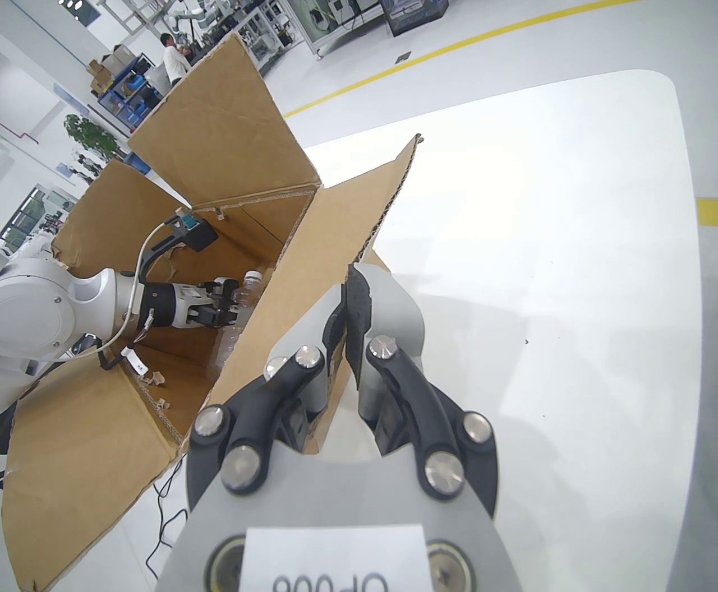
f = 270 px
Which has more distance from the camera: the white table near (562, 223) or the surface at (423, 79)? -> the surface at (423, 79)
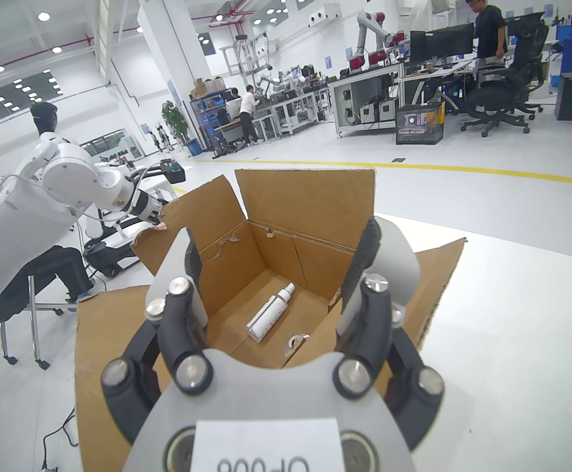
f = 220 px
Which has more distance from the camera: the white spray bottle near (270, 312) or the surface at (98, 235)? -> the surface at (98, 235)
